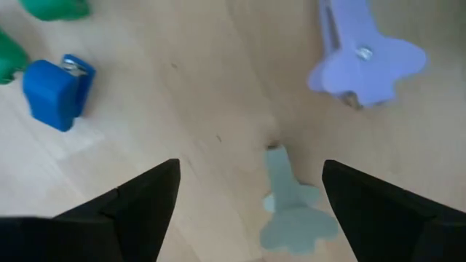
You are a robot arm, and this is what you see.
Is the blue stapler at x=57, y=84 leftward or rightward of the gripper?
Left for the blue stapler at x=57, y=84.
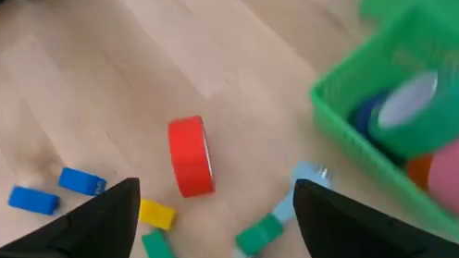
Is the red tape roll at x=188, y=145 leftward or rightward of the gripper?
Left for the red tape roll at x=188, y=145.
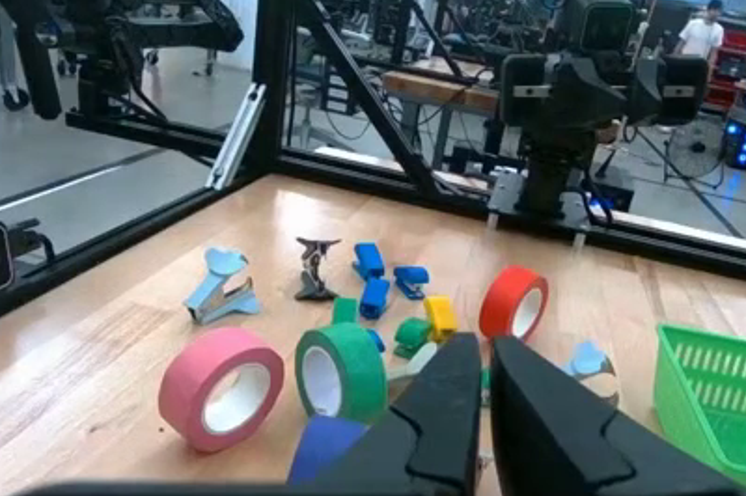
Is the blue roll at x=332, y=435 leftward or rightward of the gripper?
Left for the blue roll at x=332, y=435.
